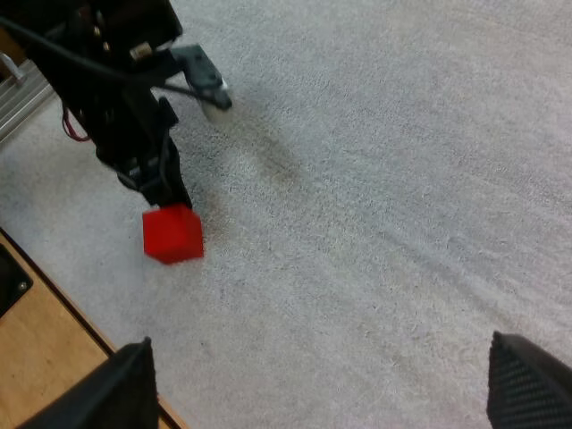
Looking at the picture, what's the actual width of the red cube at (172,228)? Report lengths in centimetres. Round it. 5 cm
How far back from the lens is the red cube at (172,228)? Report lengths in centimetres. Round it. 47 cm
